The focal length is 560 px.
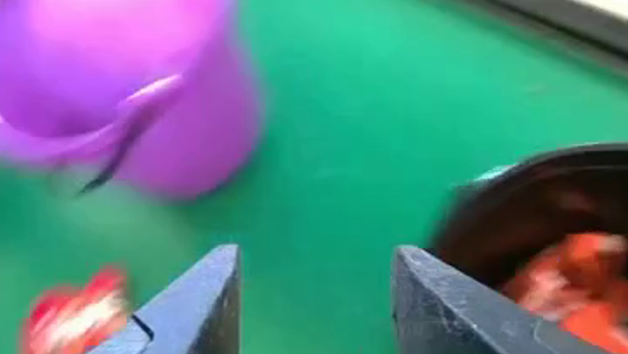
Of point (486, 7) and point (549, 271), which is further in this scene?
point (486, 7)

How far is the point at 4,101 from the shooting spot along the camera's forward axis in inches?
12.60

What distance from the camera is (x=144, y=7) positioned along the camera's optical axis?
1.234 feet

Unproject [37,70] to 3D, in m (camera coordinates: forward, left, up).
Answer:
(0.349, 0.177, 0.068)

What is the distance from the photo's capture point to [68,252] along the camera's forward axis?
0.40m

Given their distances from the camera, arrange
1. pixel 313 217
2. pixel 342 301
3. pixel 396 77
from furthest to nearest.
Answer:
pixel 396 77 → pixel 313 217 → pixel 342 301

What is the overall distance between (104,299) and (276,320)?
0.12 m

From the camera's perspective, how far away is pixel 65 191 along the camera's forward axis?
0.42 m

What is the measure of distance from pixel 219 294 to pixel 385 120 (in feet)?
0.99

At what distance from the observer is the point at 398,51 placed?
15.44 inches

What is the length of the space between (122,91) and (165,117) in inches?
6.15

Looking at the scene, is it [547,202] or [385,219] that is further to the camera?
[385,219]

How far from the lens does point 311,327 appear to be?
1.079 feet

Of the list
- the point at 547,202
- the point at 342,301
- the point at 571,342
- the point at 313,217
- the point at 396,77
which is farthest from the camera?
the point at 396,77

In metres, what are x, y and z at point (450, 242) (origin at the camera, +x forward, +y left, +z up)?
(0.222, -0.052, -0.025)

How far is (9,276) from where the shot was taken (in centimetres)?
40.2

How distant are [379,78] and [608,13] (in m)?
0.14

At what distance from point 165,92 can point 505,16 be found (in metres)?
0.24

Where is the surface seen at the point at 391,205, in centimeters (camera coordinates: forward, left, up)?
(34.7, -4.6, -1.7)

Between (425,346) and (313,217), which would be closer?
(425,346)

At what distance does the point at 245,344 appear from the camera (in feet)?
1.10

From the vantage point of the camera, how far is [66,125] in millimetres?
364

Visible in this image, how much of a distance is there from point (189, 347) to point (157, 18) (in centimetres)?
35.8
